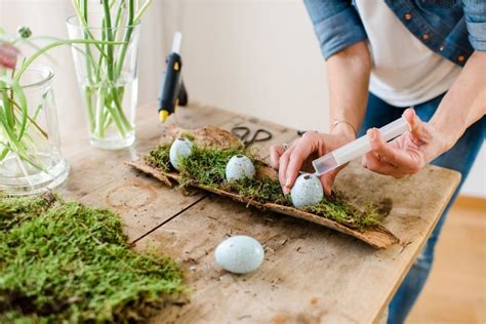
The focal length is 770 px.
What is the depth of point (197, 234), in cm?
113.2
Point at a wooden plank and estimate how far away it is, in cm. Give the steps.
Position in the image: (230, 140)
Edges: (164, 140), (394, 243)
Span in pixels = √((394 − 164)² + (243 − 140)²) = 252 px
Actual span ≈ 40.6 cm
Depth = focal length × actual span / span in pixels = 770 × 40.6 / 252 = 124.1 cm
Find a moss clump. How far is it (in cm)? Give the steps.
Position in the image: (262, 186)
Edges: (150, 153), (377, 220)
Span in pixels = √((377 − 150)² + (220 − 153)²) = 237 px
Actual span ≈ 36.8 cm
Depth = focal length × actual span / span in pixels = 770 × 36.8 / 237 = 119.6 cm
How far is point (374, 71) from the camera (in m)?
1.504
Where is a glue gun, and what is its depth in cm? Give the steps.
Position in the image: (172, 82)
Edges: (164, 121), (178, 32)
Span in pixels = √((178 − 164)² + (121 − 32)²) = 90 px
Actual span ≈ 17.2 cm
Depth = focal length × actual span / span in pixels = 770 × 17.2 / 90 = 147.2 cm
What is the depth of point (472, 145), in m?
1.472
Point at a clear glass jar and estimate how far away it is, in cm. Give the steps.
Position in the image: (107, 80)
Edges: (98, 14), (116, 149)
Span in pixels = √((116 − 98)² + (149 − 14)²) = 136 px
Actual span ≈ 23.6 cm
Depth = focal length × actual span / span in pixels = 770 × 23.6 / 136 = 133.6 cm
